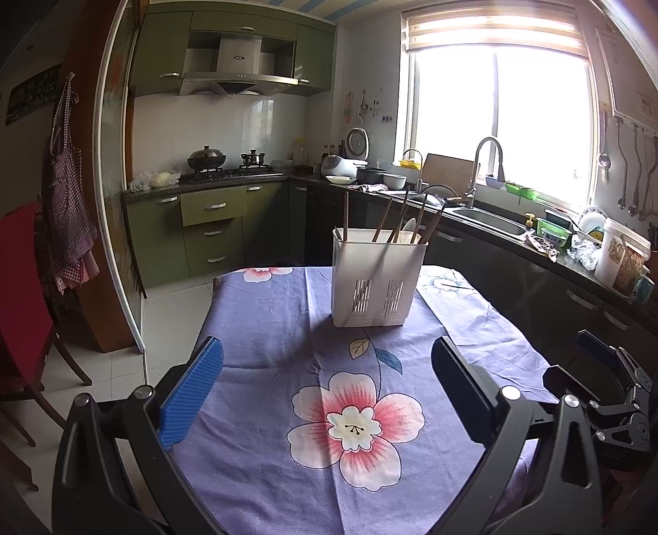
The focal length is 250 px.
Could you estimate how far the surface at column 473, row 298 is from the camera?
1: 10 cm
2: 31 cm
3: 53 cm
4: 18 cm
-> 3
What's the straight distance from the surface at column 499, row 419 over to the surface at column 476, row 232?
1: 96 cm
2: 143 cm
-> 1
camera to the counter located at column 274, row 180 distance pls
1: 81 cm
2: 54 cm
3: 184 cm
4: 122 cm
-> 3
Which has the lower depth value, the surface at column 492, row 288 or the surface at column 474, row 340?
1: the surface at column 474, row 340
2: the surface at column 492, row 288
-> 1
